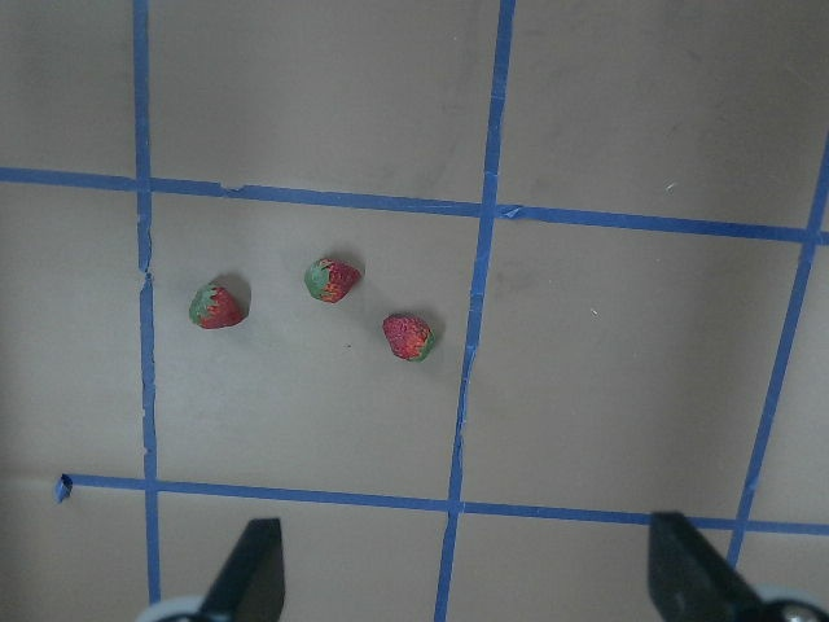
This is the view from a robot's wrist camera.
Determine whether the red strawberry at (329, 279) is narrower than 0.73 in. No
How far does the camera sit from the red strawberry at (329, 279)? In this image, the depth of the red strawberry at (329, 279) is roughly 41.0 cm.
